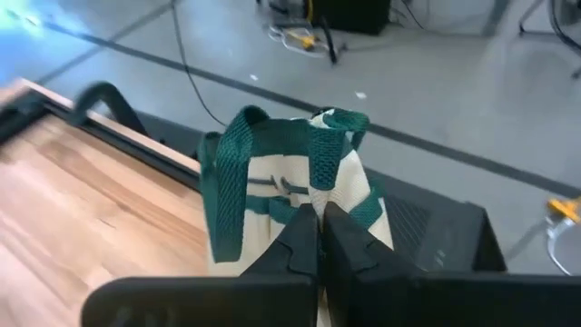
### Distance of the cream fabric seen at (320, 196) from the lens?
Approximately 4.2 inches.

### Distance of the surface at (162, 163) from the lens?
Approximately 16.2 inches.

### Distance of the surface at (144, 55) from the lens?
Approximately 91.3 inches.

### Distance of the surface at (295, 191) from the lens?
Approximately 4.9 inches.

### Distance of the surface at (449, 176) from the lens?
Approximately 53.4 inches.

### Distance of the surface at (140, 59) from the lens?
Approximately 90.3 inches.

